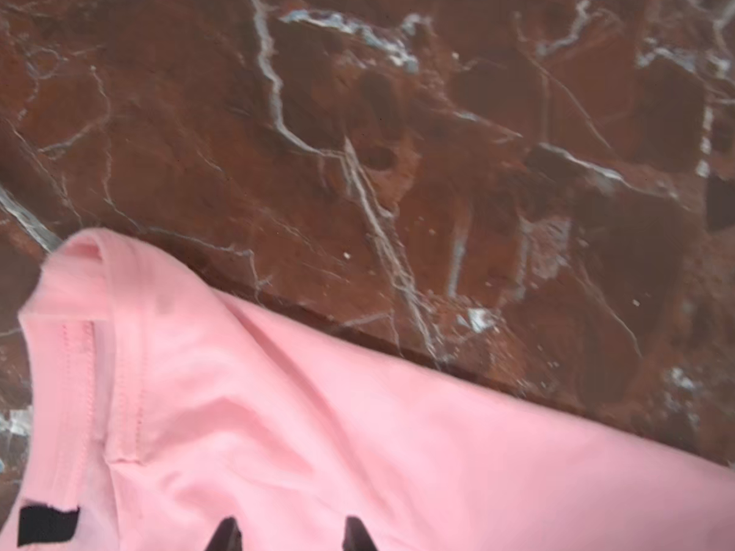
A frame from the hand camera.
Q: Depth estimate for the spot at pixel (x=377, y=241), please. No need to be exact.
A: The camera is 17 cm from the spot at pixel (x=377, y=241).
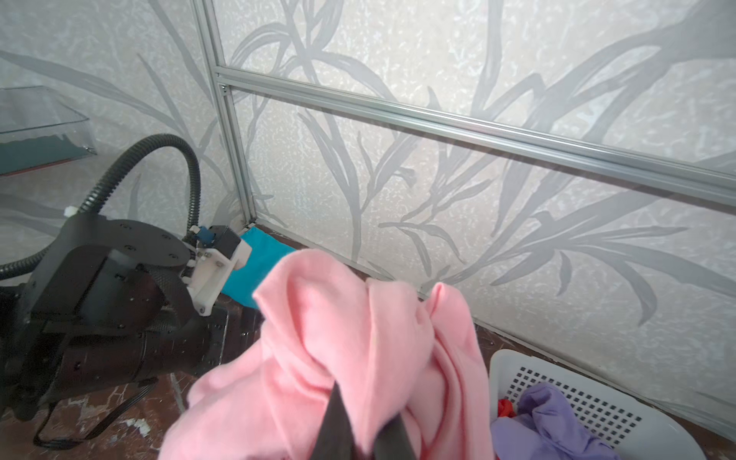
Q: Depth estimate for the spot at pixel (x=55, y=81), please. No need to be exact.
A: The camera is 42 cm from the spot at pixel (x=55, y=81).
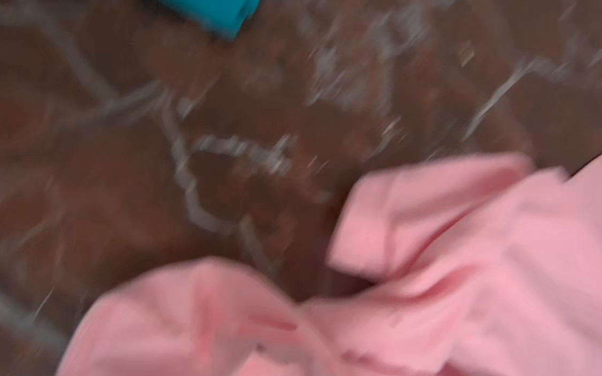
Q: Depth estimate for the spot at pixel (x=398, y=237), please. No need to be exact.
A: The camera is 22 cm from the spot at pixel (x=398, y=237).
